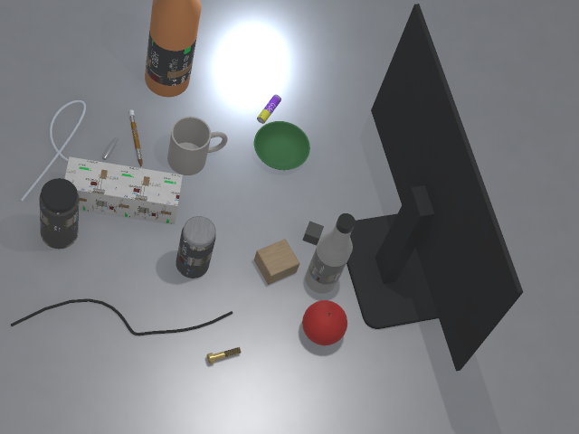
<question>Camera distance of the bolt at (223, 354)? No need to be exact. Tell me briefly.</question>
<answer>Looks like 2.1 meters.</answer>
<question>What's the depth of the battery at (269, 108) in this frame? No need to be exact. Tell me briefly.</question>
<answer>Looks like 2.4 meters.</answer>
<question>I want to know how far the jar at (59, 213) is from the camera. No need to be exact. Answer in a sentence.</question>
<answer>Its depth is about 2.1 meters.</answer>
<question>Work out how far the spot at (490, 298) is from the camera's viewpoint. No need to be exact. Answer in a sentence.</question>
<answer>Its depth is about 1.9 meters.</answer>
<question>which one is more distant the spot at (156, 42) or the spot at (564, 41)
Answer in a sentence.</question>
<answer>The farther one is the spot at (564, 41).</answer>
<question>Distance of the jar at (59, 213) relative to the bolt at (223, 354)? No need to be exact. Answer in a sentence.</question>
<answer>It's about 0.4 meters.</answer>
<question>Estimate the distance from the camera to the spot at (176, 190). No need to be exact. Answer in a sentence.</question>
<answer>I'd estimate 2.2 meters.</answer>
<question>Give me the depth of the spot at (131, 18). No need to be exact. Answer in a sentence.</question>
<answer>Its depth is about 2.5 meters.</answer>
